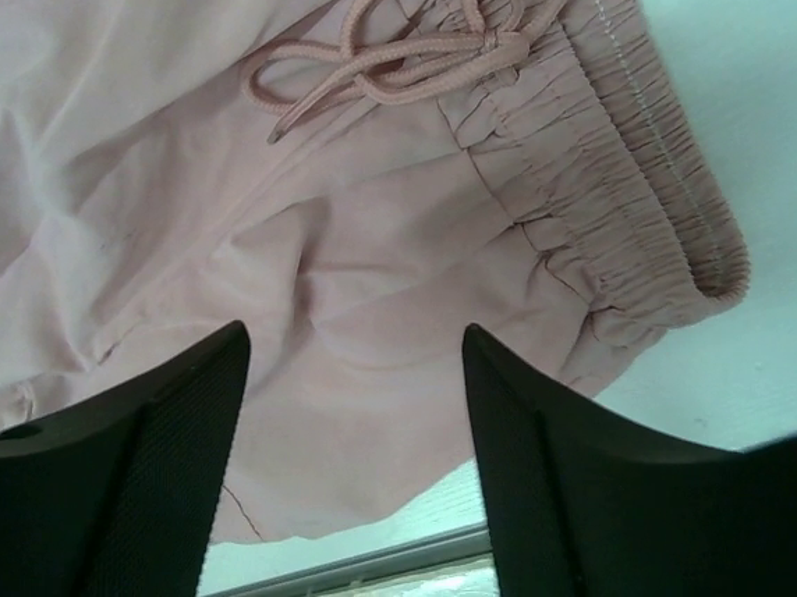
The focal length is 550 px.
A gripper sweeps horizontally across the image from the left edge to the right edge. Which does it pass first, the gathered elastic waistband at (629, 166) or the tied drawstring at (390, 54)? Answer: the tied drawstring
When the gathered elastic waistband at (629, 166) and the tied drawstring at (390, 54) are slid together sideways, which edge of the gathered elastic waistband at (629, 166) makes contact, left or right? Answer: left
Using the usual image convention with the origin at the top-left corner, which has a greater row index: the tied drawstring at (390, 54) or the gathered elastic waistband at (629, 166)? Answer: the gathered elastic waistband
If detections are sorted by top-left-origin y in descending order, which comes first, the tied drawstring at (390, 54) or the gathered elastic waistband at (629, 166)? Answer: the gathered elastic waistband
